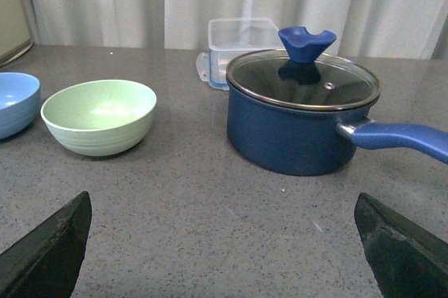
(1) If the camera were level and pointing due north, would the long handle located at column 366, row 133 be toward the east or west?
Solution: east
(2) If the camera were level and pointing due south, would the long handle be toward the west or east?
Solution: west
(3) If the image were cropped to keep only x < width / 2, would the green bowl located at column 96, row 117 be cut out?
Solution: no
